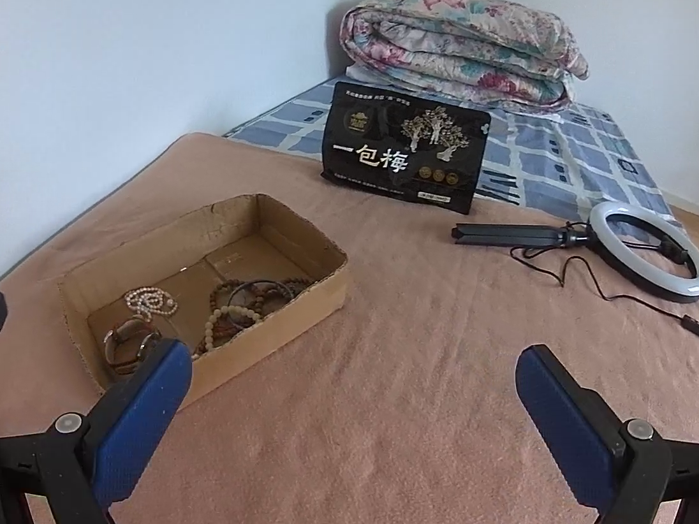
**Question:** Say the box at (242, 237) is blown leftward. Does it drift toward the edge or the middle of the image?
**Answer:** the edge

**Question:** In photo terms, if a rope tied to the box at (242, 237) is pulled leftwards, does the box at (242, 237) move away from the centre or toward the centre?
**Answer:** away from the centre

